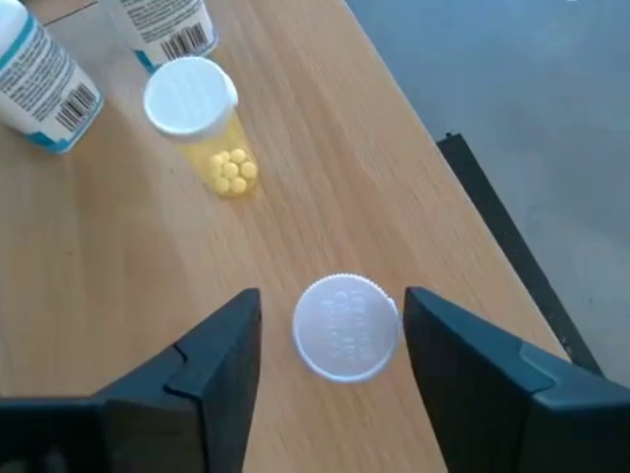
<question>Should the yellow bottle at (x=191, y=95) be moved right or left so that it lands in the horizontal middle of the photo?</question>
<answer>right</answer>
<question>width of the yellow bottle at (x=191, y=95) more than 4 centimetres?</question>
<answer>no</answer>
